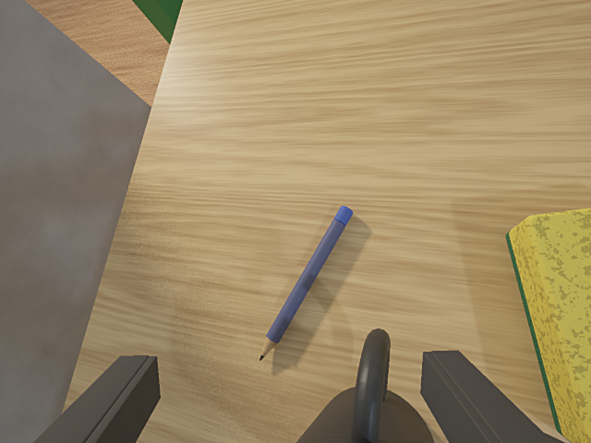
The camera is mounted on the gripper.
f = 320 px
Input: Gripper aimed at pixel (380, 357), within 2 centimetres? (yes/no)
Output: No.
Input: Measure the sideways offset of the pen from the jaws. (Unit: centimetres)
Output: Right: 1.1 centimetres.
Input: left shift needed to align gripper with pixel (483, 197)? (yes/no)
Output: No.
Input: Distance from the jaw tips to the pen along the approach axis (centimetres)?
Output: Approx. 11.8 centimetres.
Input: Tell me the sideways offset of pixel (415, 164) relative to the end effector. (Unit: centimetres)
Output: Right: 8.9 centimetres.
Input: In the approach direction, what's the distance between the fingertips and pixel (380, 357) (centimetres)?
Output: Approx. 2.0 centimetres.
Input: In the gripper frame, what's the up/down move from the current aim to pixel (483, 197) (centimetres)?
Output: Up: 4.3 centimetres.
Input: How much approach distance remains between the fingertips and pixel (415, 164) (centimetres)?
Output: Approx. 13.9 centimetres.
